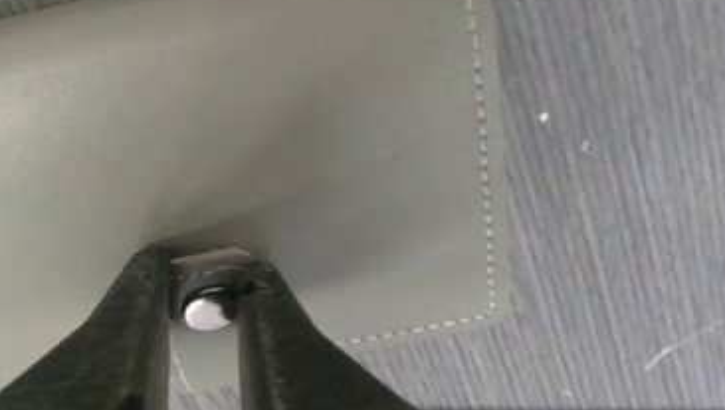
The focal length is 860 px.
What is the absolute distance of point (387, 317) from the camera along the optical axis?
0.162m

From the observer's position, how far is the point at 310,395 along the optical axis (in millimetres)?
86

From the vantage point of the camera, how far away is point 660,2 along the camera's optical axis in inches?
6.32

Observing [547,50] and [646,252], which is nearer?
[547,50]

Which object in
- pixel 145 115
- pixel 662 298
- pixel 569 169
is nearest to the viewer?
pixel 145 115

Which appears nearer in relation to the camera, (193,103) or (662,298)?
(193,103)

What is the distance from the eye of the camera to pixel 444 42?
0.134 m

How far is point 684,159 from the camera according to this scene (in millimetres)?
183

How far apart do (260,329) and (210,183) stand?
39 mm

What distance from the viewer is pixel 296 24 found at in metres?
0.129

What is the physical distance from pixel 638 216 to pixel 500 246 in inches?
1.72

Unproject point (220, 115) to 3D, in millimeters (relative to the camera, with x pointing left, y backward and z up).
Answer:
(23, -133, 14)

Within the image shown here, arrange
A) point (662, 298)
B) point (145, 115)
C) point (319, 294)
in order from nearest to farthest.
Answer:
point (145, 115), point (319, 294), point (662, 298)

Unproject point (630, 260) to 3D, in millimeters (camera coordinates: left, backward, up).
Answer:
(-56, -196, -12)

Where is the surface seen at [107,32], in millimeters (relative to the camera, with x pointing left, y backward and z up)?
(39, -125, 26)

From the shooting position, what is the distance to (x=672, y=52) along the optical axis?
16.7cm

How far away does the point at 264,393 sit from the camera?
8.8 centimetres

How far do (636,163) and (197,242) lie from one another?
0.298ft

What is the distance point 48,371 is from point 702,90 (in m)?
0.135

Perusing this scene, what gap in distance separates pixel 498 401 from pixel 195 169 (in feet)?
0.362

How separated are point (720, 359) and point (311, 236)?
121 millimetres

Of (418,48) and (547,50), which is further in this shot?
(547,50)

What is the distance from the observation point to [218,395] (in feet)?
0.643
